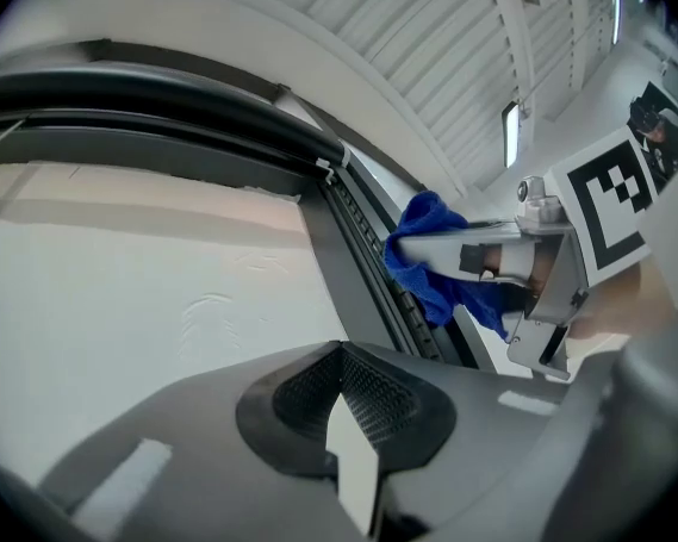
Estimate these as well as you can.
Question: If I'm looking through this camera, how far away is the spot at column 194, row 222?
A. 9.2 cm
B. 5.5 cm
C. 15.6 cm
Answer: C.

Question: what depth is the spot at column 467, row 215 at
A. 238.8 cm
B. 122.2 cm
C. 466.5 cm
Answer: A.

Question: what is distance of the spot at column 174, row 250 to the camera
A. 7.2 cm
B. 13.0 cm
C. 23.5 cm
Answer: B.

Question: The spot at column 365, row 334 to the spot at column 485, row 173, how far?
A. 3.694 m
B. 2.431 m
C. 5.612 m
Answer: A.

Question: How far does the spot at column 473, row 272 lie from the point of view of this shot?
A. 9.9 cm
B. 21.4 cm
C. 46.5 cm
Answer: A.

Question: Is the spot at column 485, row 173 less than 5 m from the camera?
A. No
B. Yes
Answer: B.

